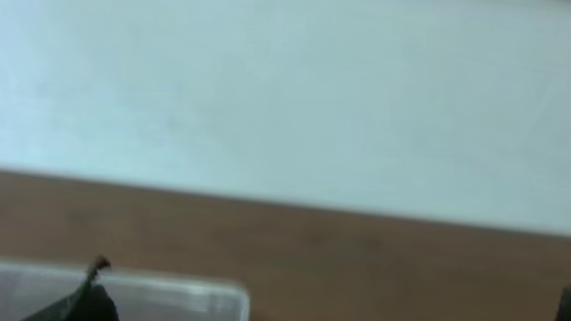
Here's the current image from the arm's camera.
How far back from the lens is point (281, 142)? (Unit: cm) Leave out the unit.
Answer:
69.9
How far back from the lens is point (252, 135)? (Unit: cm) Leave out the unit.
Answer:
69.8
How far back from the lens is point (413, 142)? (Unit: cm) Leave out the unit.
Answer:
68.0
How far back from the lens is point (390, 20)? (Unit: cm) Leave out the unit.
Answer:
61.0
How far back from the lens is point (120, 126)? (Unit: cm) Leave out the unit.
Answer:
71.7
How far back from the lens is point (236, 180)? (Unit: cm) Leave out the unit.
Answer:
73.4
